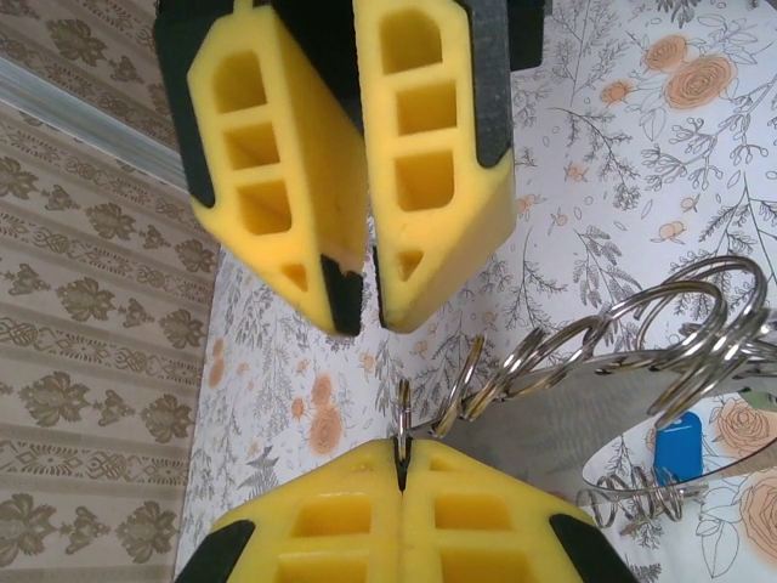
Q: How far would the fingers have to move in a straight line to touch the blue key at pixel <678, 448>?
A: Approximately 21.4cm
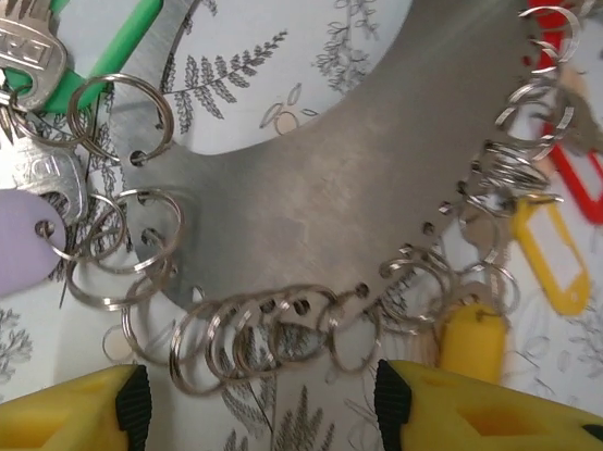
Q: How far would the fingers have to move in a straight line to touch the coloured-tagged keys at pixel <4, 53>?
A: Approximately 9.6cm
